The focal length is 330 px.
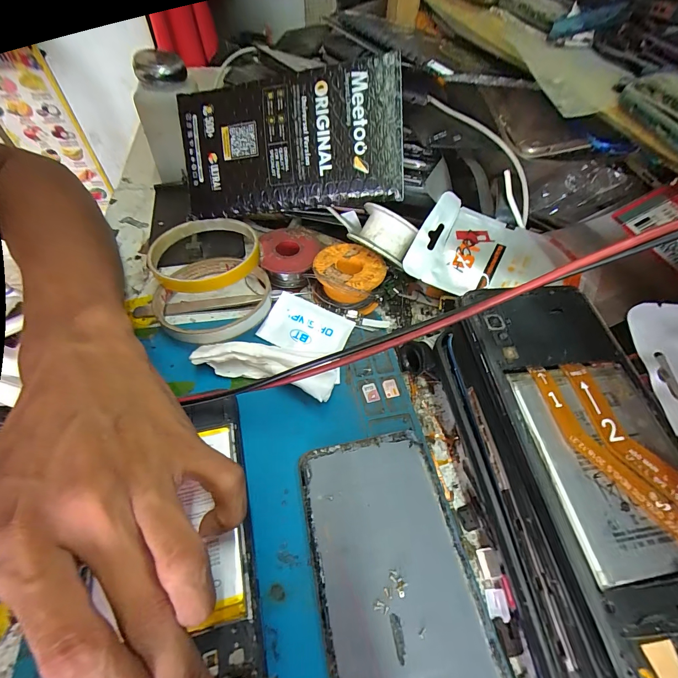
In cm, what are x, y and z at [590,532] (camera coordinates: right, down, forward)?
(8.9, 6.8, 11.8)

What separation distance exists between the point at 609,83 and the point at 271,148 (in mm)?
205

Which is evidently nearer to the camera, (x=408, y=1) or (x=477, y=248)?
(x=477, y=248)

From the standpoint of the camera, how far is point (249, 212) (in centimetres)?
27.7

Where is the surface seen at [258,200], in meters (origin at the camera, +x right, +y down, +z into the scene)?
(-0.064, -0.110, 0.265)

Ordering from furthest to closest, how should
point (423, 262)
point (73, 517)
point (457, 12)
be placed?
point (457, 12) > point (423, 262) > point (73, 517)

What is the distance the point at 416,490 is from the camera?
181mm

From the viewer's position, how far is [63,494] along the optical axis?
0.378 feet

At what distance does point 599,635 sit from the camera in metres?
0.105

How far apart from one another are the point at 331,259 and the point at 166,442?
0.544 feet

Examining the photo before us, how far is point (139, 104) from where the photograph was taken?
297 millimetres

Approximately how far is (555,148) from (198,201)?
272 millimetres

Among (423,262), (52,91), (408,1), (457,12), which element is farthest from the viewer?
(52,91)

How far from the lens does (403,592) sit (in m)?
0.155

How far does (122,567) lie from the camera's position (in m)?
0.115

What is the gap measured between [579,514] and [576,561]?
1.5 cm

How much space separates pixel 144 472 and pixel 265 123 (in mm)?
248

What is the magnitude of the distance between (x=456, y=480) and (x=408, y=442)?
0.109ft

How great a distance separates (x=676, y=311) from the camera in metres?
0.170

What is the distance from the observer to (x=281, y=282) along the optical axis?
0.263 meters

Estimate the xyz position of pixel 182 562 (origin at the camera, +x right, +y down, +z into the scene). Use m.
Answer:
(-0.052, 0.074, 0.111)

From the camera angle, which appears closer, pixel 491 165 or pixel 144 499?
pixel 144 499
